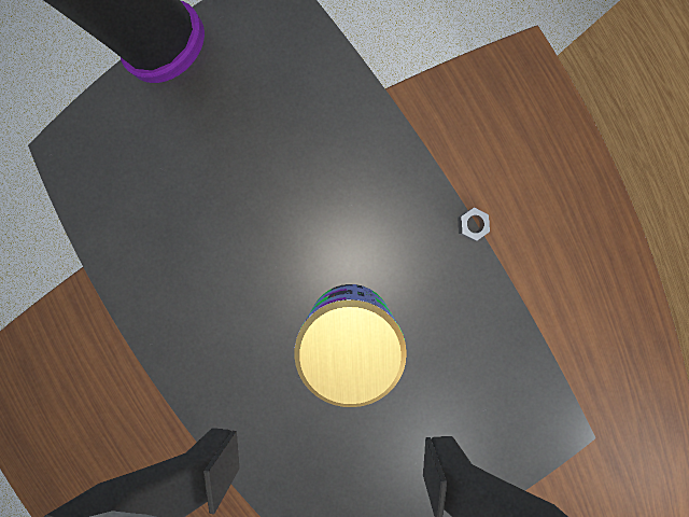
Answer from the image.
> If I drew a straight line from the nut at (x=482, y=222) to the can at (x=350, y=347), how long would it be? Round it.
Around 18 centimetres, point to point.
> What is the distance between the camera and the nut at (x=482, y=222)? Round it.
About 36 centimetres.
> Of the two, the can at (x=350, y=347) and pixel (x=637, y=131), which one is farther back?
Pixel (x=637, y=131) is more distant.
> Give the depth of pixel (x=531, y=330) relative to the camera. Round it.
Its depth is about 38 centimetres.
